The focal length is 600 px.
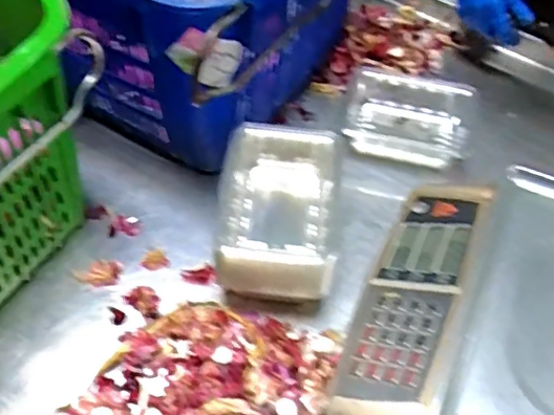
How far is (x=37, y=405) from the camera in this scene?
23.62 inches

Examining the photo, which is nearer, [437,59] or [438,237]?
[438,237]

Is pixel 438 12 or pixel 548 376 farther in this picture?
pixel 438 12

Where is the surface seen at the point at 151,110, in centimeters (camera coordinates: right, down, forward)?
(-16.3, -12.6, 78.1)

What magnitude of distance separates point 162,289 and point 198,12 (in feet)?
1.048

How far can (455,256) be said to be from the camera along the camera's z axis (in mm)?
662

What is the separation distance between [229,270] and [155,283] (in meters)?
0.135

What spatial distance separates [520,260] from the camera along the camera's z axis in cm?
59.9

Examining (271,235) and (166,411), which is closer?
(166,411)

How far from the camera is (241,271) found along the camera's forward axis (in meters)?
0.603

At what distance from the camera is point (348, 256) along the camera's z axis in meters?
0.731

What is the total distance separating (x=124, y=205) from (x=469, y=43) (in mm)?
594

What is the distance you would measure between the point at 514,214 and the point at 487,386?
0.625 feet

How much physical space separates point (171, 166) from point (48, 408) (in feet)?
1.148

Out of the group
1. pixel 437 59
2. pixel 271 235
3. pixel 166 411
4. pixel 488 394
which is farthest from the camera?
pixel 437 59

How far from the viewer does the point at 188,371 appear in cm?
62.6

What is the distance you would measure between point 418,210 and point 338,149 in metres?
0.131

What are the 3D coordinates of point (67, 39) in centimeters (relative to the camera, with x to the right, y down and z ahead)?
(-18.3, -14.7, 52.7)

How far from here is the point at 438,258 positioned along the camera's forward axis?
666 mm

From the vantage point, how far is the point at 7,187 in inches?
22.71

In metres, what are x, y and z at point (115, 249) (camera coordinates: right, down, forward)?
(-0.195, 0.052, 0.727)

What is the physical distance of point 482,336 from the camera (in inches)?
21.69

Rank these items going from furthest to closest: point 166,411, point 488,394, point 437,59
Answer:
point 437,59, point 166,411, point 488,394
